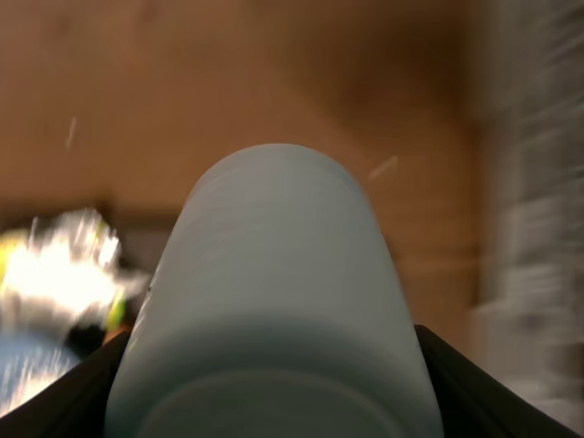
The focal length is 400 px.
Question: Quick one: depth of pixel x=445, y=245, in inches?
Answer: Looks like 13.2 inches.

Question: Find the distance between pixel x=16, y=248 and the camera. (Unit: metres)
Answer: Roughly 0.324 metres.

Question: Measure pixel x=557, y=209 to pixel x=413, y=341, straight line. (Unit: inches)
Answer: Looks like 12.2 inches.

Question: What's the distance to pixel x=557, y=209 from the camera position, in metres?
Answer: About 0.325 metres.

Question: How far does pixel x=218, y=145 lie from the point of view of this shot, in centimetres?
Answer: Maybe 35.3 centimetres.

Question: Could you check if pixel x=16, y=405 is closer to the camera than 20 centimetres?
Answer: No.

